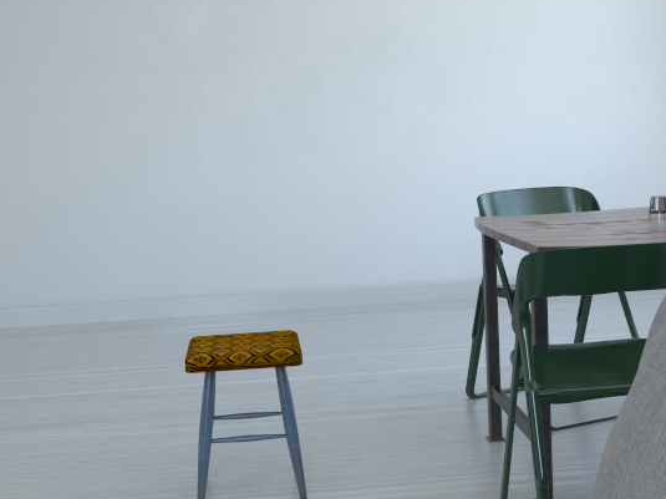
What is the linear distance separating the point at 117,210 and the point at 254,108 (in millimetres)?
1200

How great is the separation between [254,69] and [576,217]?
374 centimetres

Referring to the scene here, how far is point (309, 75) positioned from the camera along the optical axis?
7780 mm

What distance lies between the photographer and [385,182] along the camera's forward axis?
26.0ft

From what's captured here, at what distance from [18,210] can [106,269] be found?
729 millimetres

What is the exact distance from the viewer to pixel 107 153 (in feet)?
25.4

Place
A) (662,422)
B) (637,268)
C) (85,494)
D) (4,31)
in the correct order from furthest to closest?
1. (4,31)
2. (85,494)
3. (637,268)
4. (662,422)

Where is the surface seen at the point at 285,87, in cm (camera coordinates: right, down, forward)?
(-33, -114, 778)

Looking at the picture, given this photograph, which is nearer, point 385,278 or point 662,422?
point 662,422

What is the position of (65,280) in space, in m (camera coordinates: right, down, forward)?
(-1.88, 0.22, 7.82)

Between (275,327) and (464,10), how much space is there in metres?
2.63

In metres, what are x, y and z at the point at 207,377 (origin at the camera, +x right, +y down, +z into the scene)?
(-0.45, 0.46, 4.00)

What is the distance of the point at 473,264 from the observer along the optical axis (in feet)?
26.4

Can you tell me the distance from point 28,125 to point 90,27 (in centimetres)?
80

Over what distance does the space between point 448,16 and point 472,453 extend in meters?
4.17

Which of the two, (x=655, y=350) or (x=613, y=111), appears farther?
(x=613, y=111)

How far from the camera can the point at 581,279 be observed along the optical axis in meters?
3.11

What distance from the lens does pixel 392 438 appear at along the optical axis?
186 inches

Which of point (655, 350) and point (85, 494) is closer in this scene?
point (655, 350)

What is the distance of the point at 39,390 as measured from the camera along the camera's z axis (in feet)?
19.4

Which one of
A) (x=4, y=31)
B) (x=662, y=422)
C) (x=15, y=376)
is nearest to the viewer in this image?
(x=662, y=422)

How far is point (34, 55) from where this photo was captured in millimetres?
7615

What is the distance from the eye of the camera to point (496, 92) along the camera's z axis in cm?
790
